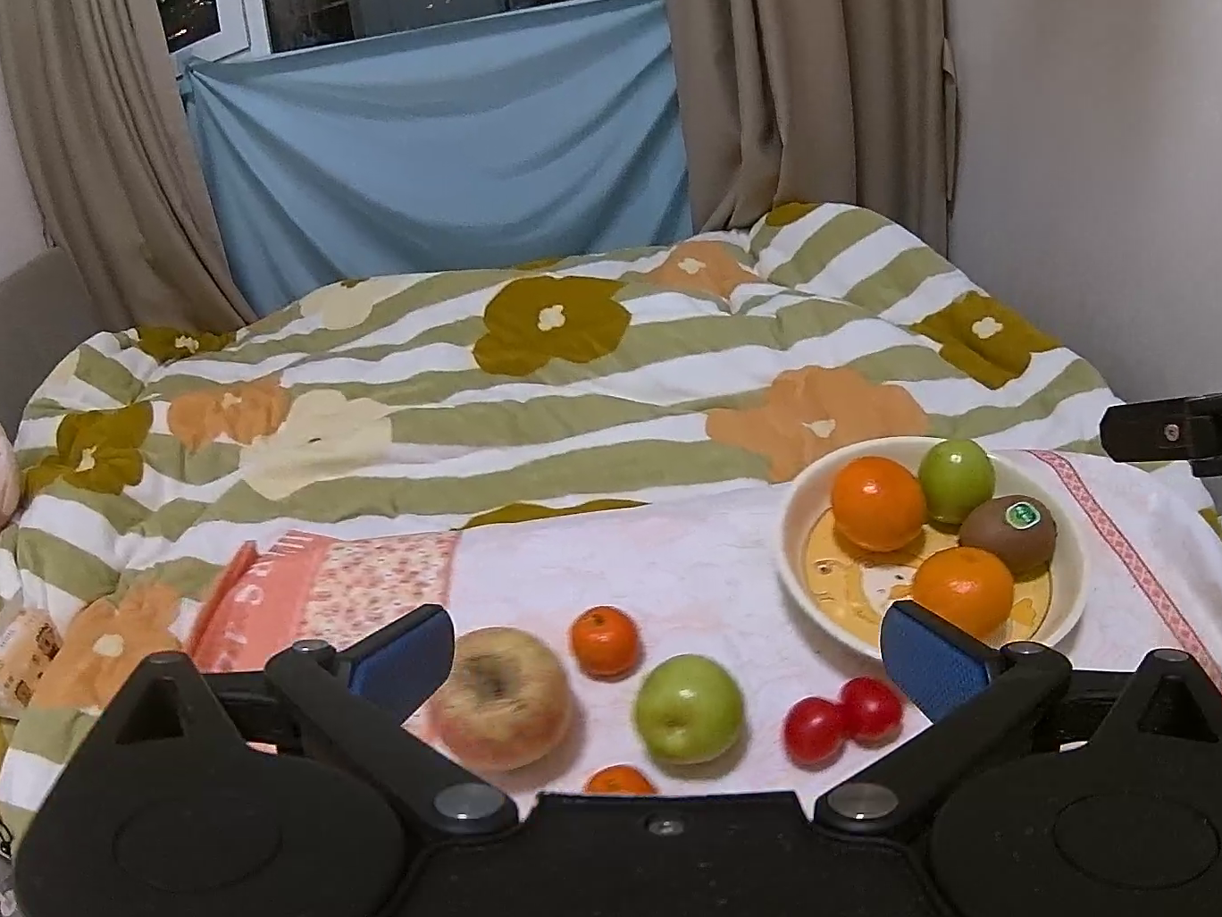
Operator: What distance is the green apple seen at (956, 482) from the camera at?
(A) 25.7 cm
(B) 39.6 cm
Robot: B
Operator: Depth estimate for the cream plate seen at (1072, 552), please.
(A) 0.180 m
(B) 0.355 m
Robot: B
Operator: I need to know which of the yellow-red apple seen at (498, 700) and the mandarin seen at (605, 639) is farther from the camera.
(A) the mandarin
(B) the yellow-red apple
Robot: A
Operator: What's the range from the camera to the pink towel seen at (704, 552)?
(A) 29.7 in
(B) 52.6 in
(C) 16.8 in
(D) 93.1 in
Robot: C
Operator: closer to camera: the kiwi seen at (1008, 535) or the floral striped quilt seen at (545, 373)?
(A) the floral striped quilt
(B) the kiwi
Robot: B
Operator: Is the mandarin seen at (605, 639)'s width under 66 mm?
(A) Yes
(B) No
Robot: A
